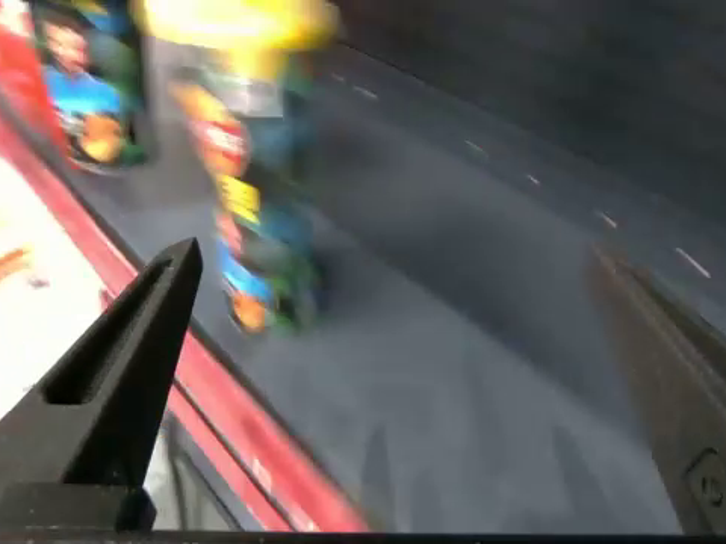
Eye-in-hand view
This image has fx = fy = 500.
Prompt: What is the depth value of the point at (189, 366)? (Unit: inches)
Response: I'd estimate 14.1 in.

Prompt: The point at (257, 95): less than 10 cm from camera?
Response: No

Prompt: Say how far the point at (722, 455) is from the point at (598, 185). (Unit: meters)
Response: 0.363 m

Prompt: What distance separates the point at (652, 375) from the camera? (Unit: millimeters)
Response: About 94 mm from the camera.

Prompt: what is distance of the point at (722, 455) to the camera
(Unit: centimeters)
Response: Roughly 7.6 cm from the viewpoint.

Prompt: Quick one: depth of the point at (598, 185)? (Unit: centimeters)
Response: Close to 39.8 cm.

